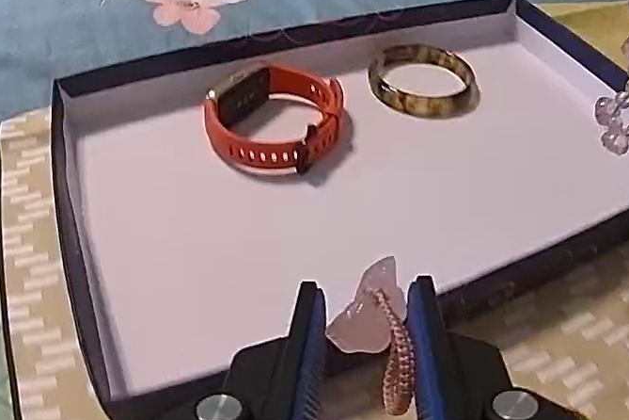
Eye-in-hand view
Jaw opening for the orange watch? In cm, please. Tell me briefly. The estimated width of the orange watch is 6.6 centimetres.
